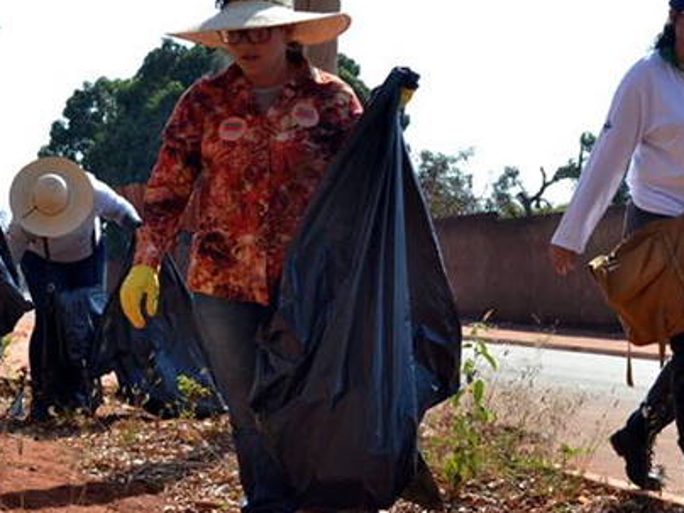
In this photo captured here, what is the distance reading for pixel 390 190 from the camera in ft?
14.8

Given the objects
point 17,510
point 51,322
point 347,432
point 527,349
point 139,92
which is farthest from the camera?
point 139,92

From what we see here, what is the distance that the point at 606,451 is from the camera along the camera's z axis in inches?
307

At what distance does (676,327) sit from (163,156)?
182 cm

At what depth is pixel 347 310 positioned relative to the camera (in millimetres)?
4304

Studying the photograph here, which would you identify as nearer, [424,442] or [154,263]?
[154,263]

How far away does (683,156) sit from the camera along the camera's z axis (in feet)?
17.2

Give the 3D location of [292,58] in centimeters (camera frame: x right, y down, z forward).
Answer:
(-16, -63, 472)

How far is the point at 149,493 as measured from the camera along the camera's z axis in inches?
234

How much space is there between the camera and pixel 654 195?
5.33 meters

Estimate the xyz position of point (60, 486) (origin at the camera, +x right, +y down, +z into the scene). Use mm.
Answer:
(-1114, 910, 5861)

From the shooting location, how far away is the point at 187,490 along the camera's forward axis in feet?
19.7

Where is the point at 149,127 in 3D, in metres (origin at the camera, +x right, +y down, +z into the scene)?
(-6.76, -4.53, 52.30)

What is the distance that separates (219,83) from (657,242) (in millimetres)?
1587

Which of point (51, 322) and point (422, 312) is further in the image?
point (51, 322)

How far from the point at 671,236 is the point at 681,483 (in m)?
1.80

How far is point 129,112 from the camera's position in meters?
54.0

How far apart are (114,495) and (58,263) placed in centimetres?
276

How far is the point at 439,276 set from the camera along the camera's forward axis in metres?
4.67

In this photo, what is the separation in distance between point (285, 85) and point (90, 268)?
402cm

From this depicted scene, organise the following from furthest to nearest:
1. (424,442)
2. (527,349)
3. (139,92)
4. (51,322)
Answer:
(139,92) → (527,349) → (51,322) → (424,442)

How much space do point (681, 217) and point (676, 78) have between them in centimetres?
54

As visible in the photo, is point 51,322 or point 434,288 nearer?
point 434,288
